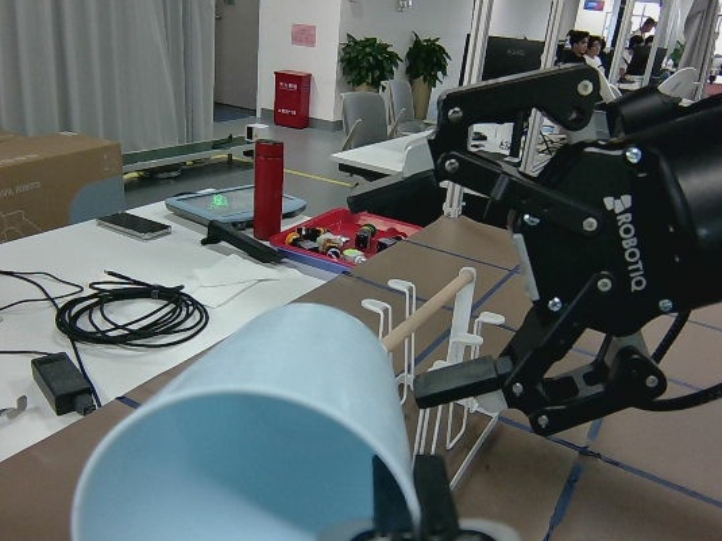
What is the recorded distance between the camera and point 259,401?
0.21 metres

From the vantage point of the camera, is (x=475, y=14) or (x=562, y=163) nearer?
(x=562, y=163)

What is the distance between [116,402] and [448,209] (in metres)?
0.93

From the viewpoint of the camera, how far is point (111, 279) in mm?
1156

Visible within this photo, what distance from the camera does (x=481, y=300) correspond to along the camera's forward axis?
1.06m

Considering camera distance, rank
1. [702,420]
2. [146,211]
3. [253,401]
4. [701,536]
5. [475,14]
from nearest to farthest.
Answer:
[253,401]
[701,536]
[702,420]
[475,14]
[146,211]

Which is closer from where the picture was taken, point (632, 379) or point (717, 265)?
point (717, 265)

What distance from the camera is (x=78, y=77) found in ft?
12.24

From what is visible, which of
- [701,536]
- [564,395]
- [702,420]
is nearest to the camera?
[564,395]

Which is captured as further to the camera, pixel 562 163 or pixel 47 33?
pixel 47 33

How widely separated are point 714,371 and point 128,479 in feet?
3.12

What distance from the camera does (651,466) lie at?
694 millimetres

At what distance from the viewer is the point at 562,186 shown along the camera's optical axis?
0.752 ft

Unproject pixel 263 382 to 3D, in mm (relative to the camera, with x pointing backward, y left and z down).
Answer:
(-133, 21, 24)

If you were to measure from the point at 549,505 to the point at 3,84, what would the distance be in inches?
145.27

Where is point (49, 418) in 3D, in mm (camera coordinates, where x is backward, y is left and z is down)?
(-787, 390, 186)

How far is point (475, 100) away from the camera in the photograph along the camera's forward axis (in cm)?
22.2

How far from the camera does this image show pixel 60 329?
3.191 feet

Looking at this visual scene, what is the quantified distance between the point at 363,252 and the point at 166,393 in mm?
1180

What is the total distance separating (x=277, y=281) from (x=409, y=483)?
1.11 m

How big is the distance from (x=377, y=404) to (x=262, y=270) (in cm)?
113.2

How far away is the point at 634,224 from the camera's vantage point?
223 mm

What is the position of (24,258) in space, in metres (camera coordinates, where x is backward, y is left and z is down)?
(-1.215, 0.648, -0.023)
